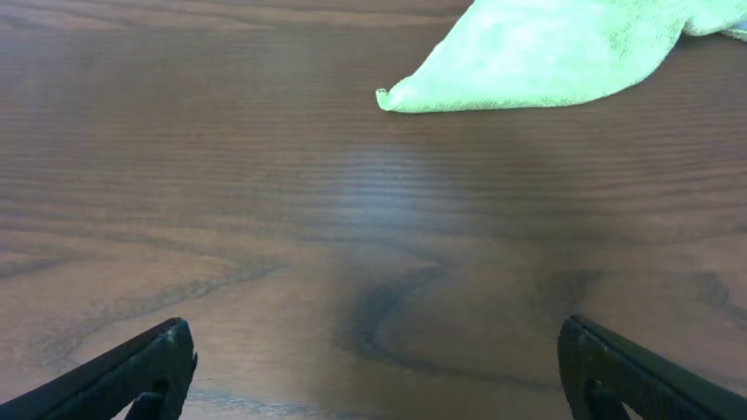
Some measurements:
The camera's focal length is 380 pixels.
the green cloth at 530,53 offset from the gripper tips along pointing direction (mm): 181
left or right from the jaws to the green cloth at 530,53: right
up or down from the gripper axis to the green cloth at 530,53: up
